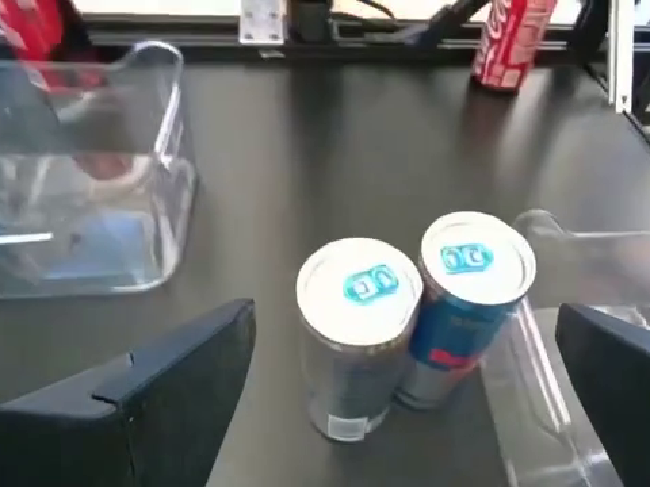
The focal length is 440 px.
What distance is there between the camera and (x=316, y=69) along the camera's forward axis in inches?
20.62

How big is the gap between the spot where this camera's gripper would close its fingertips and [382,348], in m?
0.065

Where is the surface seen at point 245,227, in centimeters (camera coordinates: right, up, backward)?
(-6.5, 1.3, -37.4)

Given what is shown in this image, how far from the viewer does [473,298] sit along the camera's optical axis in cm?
18.0

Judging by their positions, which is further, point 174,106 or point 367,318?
point 174,106

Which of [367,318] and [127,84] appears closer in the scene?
[367,318]

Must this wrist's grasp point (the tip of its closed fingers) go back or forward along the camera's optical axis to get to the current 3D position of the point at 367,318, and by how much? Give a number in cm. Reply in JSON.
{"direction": "forward", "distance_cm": 6.6}

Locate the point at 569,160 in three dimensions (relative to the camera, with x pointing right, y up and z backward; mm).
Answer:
(257, 88, -437)

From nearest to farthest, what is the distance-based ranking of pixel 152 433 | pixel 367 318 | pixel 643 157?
pixel 152 433 → pixel 367 318 → pixel 643 157

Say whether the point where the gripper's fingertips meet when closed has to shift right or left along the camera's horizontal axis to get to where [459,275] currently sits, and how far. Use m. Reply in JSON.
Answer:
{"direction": "right", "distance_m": 0.038}

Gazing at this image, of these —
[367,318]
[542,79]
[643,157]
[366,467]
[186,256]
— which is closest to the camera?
[367,318]

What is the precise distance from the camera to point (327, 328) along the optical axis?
0.171 meters

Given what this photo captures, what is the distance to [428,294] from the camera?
0.193 m

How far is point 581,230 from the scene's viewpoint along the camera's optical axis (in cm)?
37.8

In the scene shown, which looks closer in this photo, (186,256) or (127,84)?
(186,256)

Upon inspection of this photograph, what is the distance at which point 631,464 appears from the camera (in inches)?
2.97

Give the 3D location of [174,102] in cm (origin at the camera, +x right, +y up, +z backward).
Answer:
(-10.0, 9.5, -30.4)

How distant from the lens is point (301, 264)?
0.352m

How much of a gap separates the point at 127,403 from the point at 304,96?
0.466m

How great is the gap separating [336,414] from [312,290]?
3.40 inches

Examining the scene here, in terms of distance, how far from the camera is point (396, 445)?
0.269m

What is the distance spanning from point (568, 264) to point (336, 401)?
0.253m

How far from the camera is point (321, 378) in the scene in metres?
0.203

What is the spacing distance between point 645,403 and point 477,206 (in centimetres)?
34.0

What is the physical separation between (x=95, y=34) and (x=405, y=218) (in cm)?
41.9

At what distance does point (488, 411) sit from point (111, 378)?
27.1 centimetres

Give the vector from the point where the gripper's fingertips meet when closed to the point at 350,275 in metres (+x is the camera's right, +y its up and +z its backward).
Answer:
(-0.010, 0.007, -0.078)
